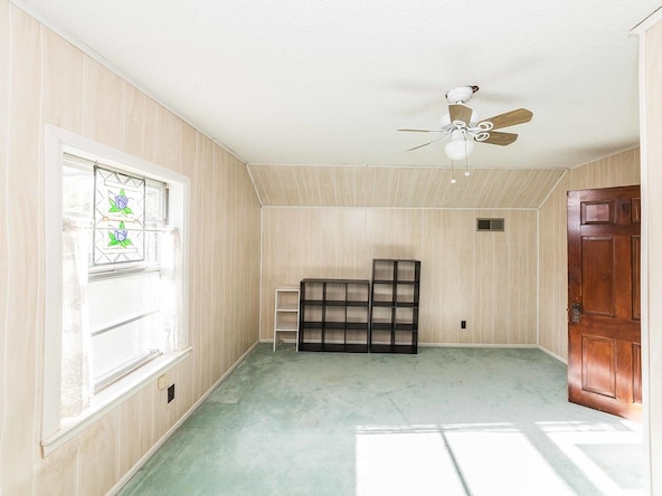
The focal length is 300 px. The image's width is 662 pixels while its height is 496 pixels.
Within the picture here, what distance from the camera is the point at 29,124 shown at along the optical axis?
1362 mm

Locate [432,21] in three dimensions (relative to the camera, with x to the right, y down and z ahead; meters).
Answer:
(0.45, -1.00, 1.31)

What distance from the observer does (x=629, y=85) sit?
1851 mm

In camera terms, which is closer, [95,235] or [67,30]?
[67,30]

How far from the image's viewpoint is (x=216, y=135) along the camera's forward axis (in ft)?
9.68

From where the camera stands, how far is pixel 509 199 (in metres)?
4.33

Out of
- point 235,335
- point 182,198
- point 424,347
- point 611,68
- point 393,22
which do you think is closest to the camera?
point 393,22

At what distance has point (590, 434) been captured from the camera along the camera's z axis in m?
2.36

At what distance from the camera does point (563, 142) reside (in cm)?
292

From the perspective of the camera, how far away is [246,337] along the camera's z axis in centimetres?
413

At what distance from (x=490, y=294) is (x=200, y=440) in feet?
13.6

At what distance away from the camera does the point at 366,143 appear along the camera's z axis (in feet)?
10.0

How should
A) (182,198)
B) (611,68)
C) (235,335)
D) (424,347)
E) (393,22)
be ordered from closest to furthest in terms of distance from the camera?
(393,22) → (611,68) → (182,198) → (235,335) → (424,347)

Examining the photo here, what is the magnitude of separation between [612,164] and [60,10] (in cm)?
470

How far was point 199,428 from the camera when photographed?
2.46 meters

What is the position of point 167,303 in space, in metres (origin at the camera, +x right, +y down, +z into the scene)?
(-1.31, 0.44, 2.45)

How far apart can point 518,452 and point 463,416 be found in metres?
0.53

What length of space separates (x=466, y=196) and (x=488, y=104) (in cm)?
241

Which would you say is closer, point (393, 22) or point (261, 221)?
point (393, 22)

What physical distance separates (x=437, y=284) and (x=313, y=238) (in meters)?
2.04

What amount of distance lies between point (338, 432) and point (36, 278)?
2.18m

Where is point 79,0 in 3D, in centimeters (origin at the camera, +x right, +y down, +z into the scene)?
(-105, -104, 130)

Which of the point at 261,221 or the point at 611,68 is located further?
the point at 261,221
